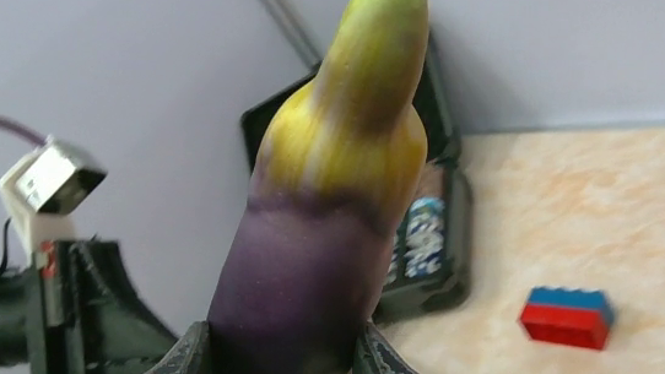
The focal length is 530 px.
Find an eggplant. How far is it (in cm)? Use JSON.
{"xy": [340, 158], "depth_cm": 10.2}
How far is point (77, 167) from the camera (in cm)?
31.4
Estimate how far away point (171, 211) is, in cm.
85.6
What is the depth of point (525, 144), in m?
0.691
